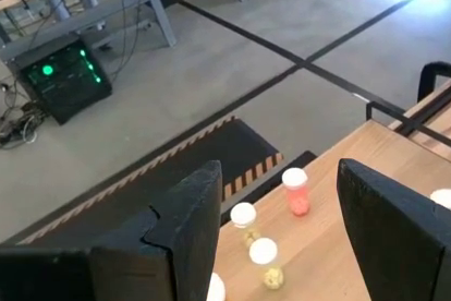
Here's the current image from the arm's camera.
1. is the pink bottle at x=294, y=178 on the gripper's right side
Yes.
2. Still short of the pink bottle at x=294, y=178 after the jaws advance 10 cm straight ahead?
Yes.
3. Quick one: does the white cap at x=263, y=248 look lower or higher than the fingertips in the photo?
Lower.
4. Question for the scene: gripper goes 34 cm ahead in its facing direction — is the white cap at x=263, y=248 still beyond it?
No.
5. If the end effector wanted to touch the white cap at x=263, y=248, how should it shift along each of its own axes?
0.5 cm right, 18.1 cm down, 17.8 cm forward.
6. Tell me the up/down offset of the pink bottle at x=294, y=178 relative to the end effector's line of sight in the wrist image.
14.7 cm down.
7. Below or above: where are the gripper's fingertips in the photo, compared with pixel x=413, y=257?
Above.
